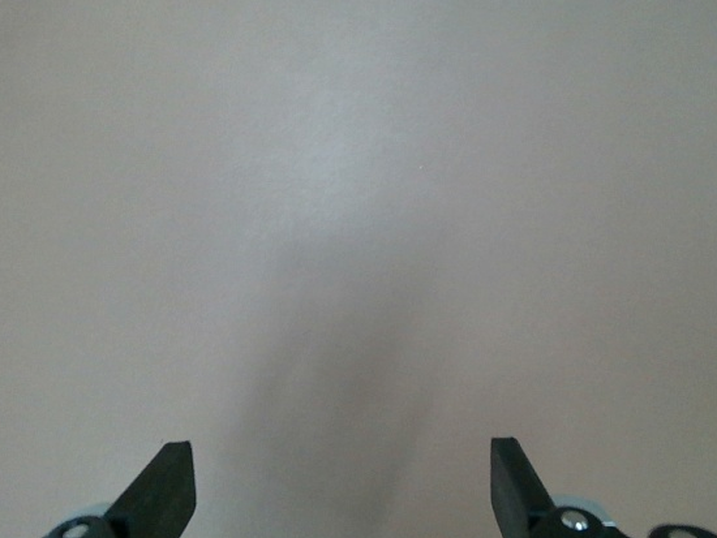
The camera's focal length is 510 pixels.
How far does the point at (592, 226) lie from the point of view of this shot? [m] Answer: The camera is 0.474 m from the point at (592, 226).
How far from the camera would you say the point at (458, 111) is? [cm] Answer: Close to 46.0 cm.
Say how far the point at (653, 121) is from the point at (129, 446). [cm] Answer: Around 57.7 cm.
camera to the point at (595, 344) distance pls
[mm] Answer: 482 mm from the camera.
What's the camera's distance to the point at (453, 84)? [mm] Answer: Roughly 458 mm.
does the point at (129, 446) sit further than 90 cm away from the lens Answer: No.
